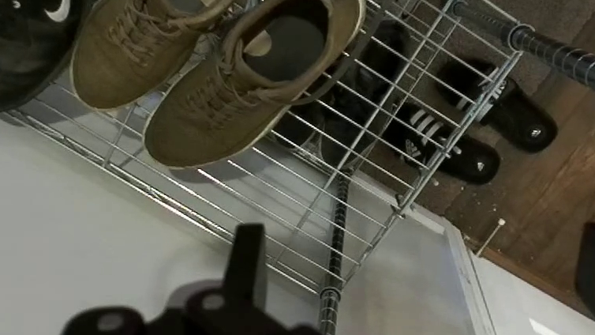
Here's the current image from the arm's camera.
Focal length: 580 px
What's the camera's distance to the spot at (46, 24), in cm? ~67.3 centimetres
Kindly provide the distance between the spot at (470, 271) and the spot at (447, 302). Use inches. ~9.5 inches
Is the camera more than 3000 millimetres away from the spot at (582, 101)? no
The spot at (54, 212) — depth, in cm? ~68.5 centimetres
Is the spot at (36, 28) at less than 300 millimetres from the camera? no
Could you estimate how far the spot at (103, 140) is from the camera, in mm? ~829 millimetres
